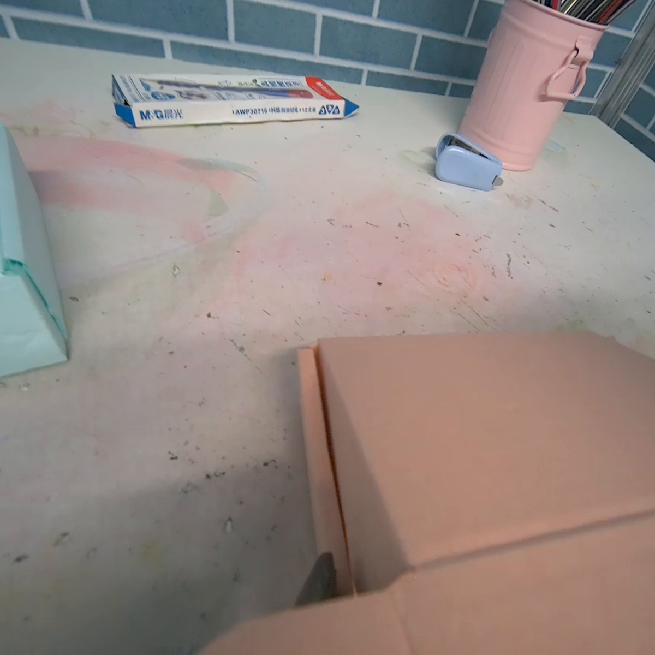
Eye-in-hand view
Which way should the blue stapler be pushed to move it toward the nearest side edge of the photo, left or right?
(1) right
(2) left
(1) right
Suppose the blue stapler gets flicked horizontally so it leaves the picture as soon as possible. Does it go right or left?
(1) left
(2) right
(2) right
